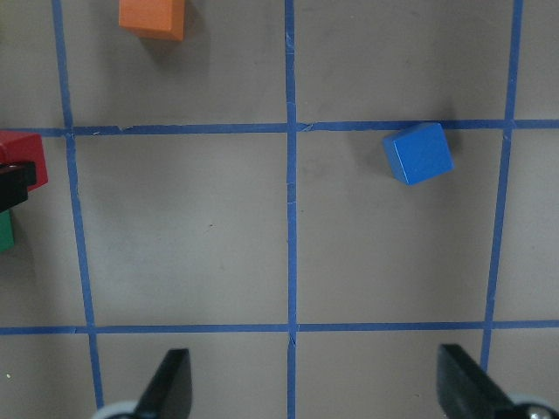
(1) If the blue block at [417, 153] and the green cube at [6, 235] swapped places, which one would move rightward in the picture, the blue block at [417, 153] or the green cube at [6, 235]?
Solution: the green cube
(2) On which side of the green cube at [6, 235], right or left as the camera sees it, should a brace go so it doesn't tip when the gripper pulls it sideways?
Solution: right
(3) Between the blue block at [417, 153] and the red block at [20, 147], which would max() with key set to pixel x return, the red block at [20, 147] or the blue block at [417, 153]?
Solution: the blue block
(4) If this image were spun half a turn, would the gripper appear right of the red block at [20, 147]?
Solution: no
